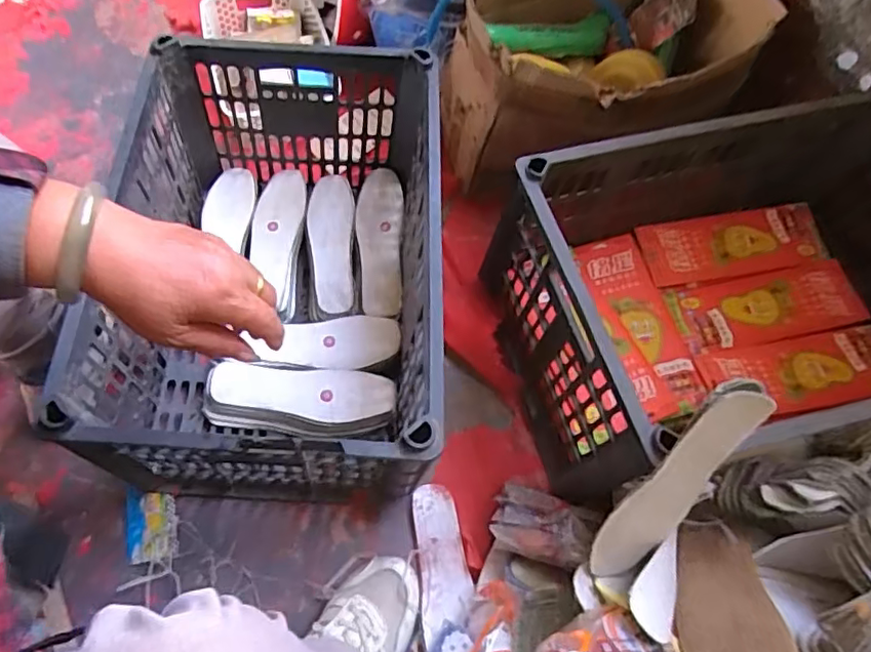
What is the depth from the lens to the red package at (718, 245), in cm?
79.9
